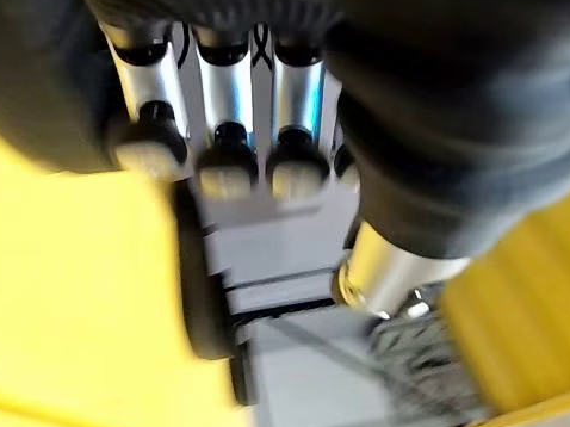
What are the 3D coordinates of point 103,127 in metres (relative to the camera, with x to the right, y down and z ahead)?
(-0.057, -0.027, 0.113)

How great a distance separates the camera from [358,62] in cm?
6.7

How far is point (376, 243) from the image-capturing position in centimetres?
11.1

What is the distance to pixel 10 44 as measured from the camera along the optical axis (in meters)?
0.093

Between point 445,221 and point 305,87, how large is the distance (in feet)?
0.294

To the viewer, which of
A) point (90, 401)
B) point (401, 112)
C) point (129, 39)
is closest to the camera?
point (401, 112)

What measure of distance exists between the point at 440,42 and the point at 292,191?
9.3 cm

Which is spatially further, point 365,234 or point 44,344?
point 44,344

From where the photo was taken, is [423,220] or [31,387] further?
[31,387]

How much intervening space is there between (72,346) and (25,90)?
0.412ft

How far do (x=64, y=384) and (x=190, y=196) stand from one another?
36.7 cm

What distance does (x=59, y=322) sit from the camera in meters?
0.165

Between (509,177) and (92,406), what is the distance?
0.696ft

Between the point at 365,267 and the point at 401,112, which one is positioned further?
the point at 365,267

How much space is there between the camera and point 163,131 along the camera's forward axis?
10.6cm

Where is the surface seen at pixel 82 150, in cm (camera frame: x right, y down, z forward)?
(-6.7, -2.1, 12.0)

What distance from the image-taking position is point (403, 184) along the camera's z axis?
73mm

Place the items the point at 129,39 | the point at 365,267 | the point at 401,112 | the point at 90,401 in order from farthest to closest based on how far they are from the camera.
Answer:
the point at 90,401 > the point at 365,267 > the point at 129,39 > the point at 401,112

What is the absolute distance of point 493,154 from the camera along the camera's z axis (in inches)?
2.44

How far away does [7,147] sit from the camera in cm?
13.8

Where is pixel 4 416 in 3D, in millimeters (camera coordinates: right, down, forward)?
(-114, 82, 139)

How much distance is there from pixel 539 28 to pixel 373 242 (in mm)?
71

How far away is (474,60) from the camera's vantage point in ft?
0.180
